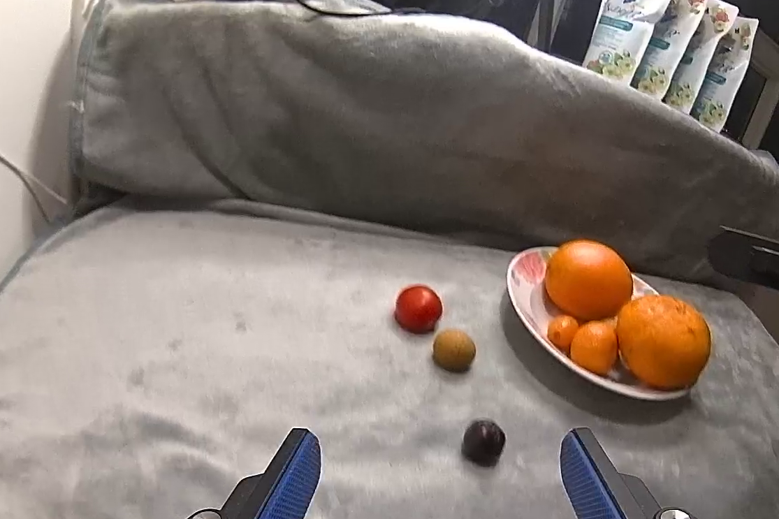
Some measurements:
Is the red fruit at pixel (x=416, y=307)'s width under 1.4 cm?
No

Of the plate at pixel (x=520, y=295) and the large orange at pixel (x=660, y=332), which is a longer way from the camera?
The plate

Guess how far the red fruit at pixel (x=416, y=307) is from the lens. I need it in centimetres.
Approximately 28.9 cm

